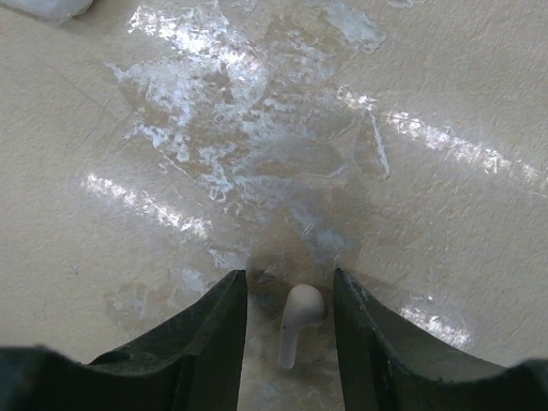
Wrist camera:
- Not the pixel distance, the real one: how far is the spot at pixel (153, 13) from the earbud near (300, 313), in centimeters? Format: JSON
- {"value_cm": 11.4}
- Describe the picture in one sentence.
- Two black gripper fingers are positioned around a small white earbud-like object on a shiny greyish-beige surface with pale, patchy marks, and part of a white object shows at the top left.
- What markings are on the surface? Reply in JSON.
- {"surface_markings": "irregular pale, whitish patches and streaks"}
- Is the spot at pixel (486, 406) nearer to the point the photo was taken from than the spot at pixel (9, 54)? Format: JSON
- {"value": true}
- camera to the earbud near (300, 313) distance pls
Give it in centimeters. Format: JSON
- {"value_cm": 14.6}
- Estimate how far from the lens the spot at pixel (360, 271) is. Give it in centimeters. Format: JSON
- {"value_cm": 14.9}
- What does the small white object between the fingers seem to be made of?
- It seems to be made of smooth white plastic.
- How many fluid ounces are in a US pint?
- 16 US fluid ounces
